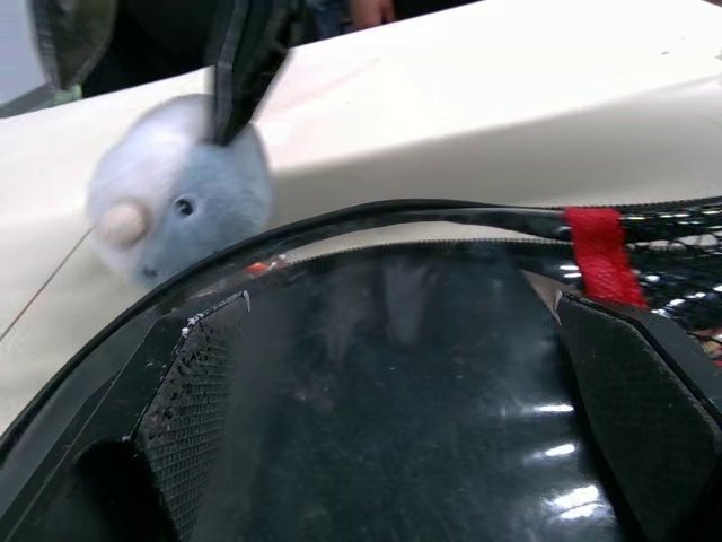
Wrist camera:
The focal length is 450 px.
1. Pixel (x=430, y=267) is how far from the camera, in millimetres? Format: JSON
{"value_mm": 132}
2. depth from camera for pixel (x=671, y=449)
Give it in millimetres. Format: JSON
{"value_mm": 63}
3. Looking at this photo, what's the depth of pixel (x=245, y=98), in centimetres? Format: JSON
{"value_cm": 14.8}
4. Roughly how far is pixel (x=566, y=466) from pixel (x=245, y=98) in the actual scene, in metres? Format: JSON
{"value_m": 0.139}
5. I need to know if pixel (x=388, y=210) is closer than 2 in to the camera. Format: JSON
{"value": false}
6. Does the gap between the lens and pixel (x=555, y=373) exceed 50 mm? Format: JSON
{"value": true}
